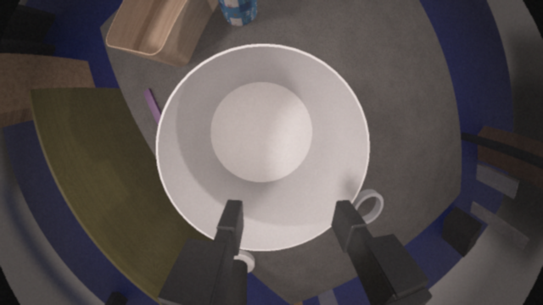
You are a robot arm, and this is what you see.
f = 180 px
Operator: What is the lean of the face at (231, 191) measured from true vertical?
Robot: 4°.
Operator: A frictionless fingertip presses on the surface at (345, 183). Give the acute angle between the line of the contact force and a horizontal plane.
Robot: 3°.
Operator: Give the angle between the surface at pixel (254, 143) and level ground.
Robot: 0°.
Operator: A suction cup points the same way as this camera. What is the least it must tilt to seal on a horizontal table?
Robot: 15°.
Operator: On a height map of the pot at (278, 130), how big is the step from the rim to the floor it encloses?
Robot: 7 inches.
